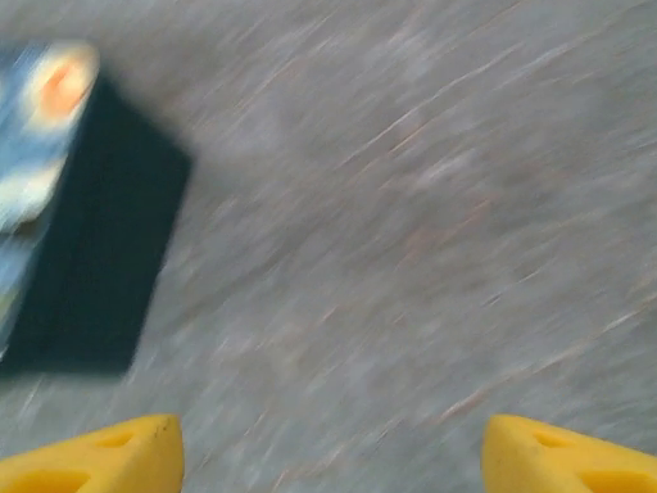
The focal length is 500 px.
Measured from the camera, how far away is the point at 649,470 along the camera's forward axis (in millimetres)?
69

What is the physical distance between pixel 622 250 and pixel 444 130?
0.292 feet

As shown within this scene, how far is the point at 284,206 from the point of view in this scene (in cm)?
23.6

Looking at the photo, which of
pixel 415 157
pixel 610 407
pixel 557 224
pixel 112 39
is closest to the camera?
pixel 610 407

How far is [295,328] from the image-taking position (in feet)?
0.718

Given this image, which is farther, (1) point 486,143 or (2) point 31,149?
(1) point 486,143

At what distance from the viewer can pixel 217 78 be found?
265mm

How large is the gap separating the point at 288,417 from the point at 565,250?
0.434ft

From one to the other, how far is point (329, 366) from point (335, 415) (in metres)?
0.020

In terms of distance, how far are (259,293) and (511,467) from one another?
0.160 meters

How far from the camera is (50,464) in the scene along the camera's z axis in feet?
0.234

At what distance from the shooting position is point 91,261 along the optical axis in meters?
0.196

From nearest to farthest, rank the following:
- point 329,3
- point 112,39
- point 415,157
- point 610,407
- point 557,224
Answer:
point 610,407 → point 557,224 → point 415,157 → point 329,3 → point 112,39

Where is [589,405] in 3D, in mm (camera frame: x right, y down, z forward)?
(97, 59, 183)

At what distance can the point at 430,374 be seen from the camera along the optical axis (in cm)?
20.0

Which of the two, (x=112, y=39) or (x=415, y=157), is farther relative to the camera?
(x=112, y=39)

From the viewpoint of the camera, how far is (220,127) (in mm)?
256

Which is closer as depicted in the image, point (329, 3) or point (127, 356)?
point (127, 356)

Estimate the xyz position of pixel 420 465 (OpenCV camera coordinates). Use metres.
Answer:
(0.035, 0.084, 0.192)

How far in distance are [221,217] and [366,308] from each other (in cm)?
8.4

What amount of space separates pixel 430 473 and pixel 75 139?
0.593 feet

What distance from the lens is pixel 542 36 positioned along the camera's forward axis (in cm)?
22.6

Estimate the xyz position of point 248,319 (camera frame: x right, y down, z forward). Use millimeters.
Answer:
(-36, 33, 226)
